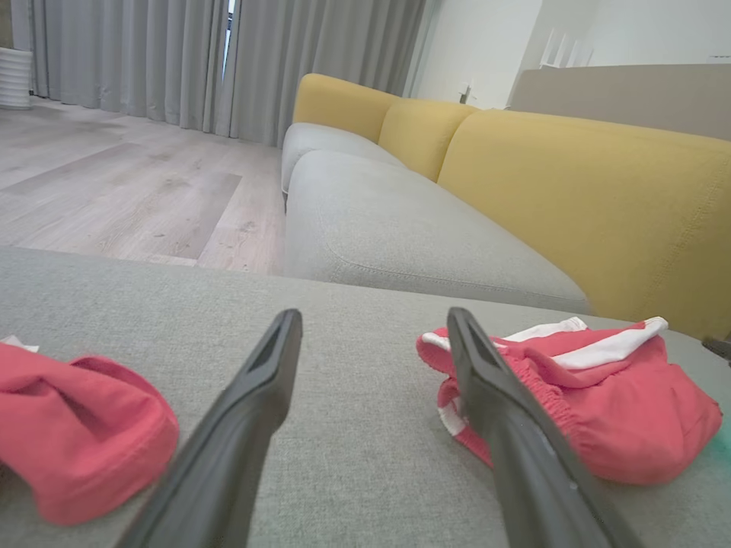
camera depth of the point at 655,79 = 1.06 m
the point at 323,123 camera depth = 2.61 m
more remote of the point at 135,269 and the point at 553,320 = the point at 553,320
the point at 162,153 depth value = 2.23 m
